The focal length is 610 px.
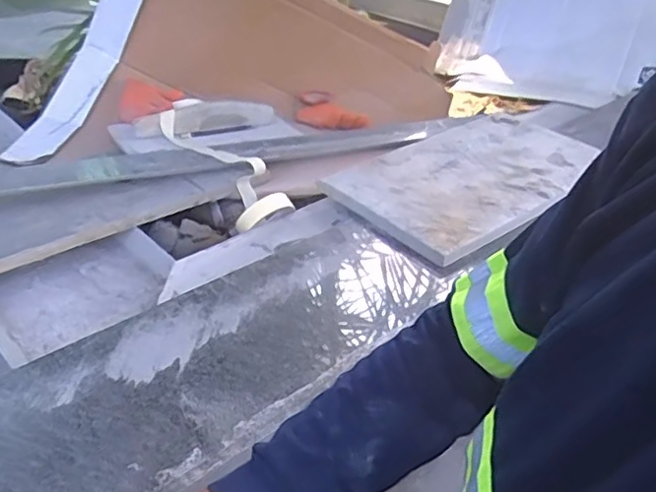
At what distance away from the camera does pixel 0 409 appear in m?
0.552

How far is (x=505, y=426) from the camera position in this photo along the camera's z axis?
11.95 inches

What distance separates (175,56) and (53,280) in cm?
66.1

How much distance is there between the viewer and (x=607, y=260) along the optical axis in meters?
0.269

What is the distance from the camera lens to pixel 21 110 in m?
1.309

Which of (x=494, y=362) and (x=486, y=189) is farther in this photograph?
(x=486, y=189)

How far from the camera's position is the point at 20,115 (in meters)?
1.306

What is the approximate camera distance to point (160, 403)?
56.3 cm

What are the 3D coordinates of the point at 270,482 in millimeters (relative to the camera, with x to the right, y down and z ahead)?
(-38, 157, 401)

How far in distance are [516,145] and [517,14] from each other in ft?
1.898

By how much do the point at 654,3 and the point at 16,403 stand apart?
4.337 ft

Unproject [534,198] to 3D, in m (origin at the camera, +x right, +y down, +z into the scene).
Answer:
(0.282, -0.065, 0.827)

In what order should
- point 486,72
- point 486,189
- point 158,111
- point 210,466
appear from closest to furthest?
point 210,466 → point 486,189 → point 158,111 → point 486,72

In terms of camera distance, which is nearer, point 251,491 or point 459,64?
point 251,491

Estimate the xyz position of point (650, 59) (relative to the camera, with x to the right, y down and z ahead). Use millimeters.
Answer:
(654, -379, 1229)

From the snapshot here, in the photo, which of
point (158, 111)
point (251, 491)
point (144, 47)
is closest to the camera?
point (251, 491)

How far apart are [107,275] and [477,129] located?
2.030 ft

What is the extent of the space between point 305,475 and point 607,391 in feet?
0.785

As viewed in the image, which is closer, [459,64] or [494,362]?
[494,362]

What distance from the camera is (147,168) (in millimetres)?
892

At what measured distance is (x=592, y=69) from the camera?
4.193 ft

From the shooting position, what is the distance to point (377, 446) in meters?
0.422

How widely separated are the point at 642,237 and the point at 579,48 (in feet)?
3.992
